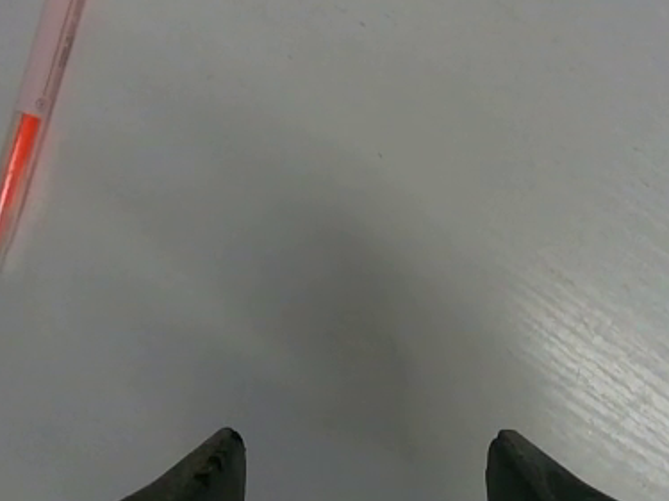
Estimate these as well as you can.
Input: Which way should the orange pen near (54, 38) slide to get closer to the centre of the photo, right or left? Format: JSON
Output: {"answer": "right"}
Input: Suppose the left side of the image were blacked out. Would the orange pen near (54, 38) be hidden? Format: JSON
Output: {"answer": "yes"}
